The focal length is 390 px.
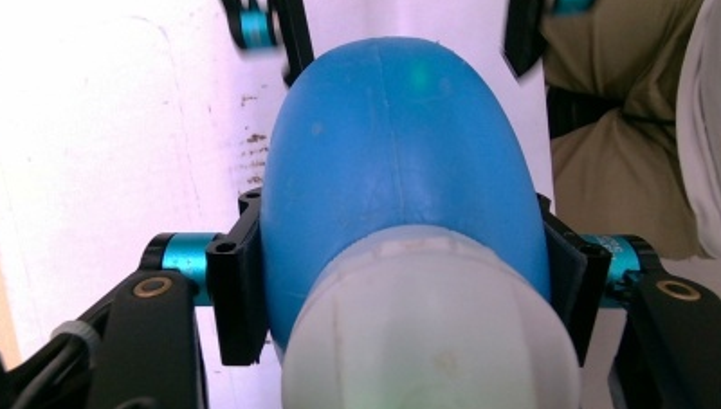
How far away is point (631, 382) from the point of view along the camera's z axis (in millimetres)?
70

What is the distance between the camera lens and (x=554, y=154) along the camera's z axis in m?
0.469

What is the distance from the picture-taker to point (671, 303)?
2.70 inches

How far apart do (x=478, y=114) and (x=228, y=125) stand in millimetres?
285

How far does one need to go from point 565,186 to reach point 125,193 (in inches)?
17.70

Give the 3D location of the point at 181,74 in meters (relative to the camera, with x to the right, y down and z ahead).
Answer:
(-0.154, -0.111, 0.332)

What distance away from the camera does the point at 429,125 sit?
0.084 meters

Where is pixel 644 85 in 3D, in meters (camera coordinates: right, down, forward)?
(0.302, -0.127, 0.418)

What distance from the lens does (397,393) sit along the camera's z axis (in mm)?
52

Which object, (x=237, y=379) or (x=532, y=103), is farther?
(x=237, y=379)

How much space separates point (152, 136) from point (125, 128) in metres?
0.026

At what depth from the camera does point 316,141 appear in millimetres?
85

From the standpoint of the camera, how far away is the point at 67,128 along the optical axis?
344 millimetres

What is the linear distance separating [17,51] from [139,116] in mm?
125

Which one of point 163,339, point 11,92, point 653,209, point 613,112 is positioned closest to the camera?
point 163,339

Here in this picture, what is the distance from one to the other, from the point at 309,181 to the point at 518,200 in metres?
0.045

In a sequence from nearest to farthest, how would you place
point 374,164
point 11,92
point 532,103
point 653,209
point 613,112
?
point 374,164
point 532,103
point 11,92
point 653,209
point 613,112

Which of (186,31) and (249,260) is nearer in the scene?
(249,260)

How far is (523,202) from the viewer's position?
0.086 metres

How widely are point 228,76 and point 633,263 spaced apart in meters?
0.322

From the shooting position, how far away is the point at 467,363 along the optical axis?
5.3 centimetres

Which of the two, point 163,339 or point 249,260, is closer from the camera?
point 163,339

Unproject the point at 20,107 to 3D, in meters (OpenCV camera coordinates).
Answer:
(-0.306, -0.088, 0.346)
